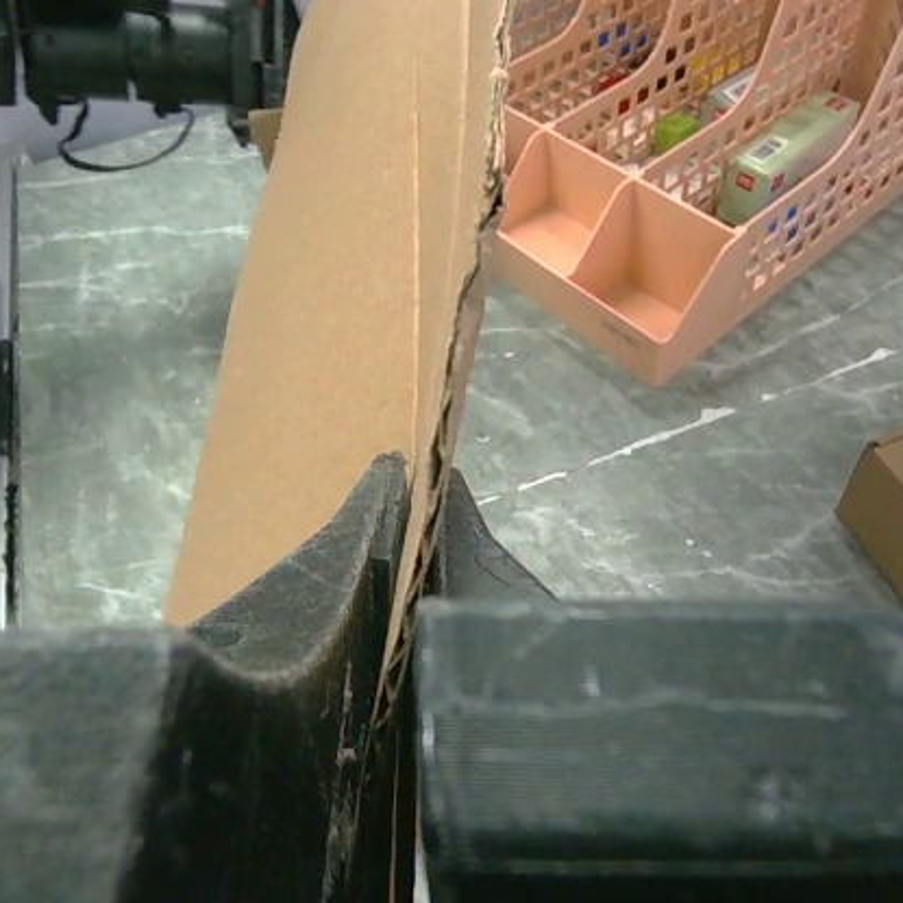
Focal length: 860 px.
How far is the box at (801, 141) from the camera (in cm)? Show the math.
Real span ≈ 12.4 cm
Edge pixels: (721, 204), (852, 103)
Span in pixels = √((852 − 721)² + (204 − 103)²) = 165 px
Distance from the camera = focal length × real span / span in pixels = 860 × 12.4 / 165 = 64.6 cm
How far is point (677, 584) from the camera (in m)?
0.453
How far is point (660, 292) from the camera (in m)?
0.580
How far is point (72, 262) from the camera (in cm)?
67.9
